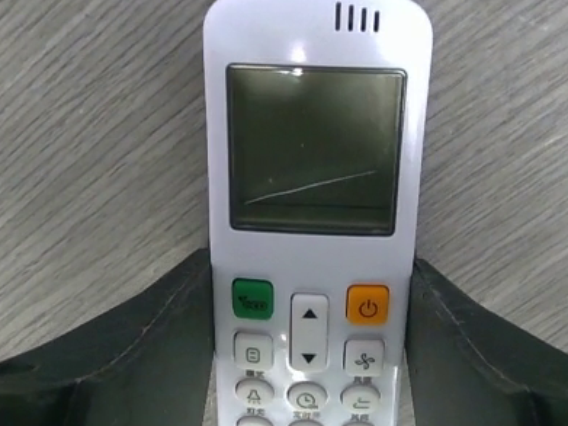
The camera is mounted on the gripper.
**Question:** Compute the depth of pixel (180,279) in camera coordinates.
**Answer:** 4.8in.

**Question:** Seen from the camera, which is farther off, pixel (318,320) or pixel (87,290)?
**Answer:** Pixel (87,290).

**Question:** Depth estimate for pixel (432,256), please.
**Answer:** 5.9in.

**Question:** Pixel (315,249) nearer to the lens than pixel (523,263)?
**Answer:** Yes.

